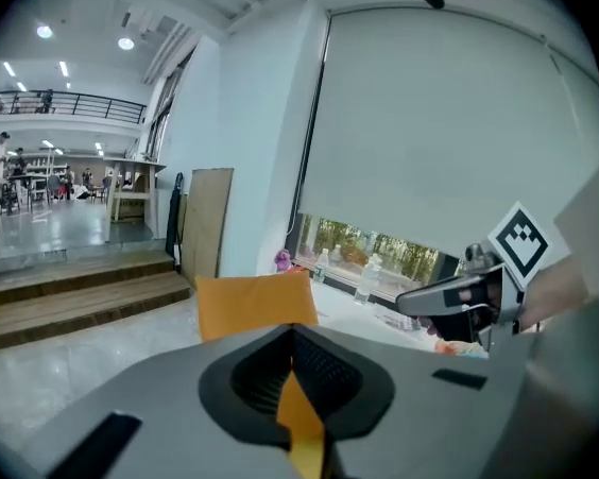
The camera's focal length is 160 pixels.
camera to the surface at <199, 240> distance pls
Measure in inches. 44.9 in
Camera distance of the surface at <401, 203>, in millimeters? 700 mm
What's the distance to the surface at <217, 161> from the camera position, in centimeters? 102.2 cm
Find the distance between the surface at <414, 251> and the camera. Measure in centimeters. 80.4 cm
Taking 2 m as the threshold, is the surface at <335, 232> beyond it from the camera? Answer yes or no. no
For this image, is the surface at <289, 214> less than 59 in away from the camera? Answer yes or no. yes
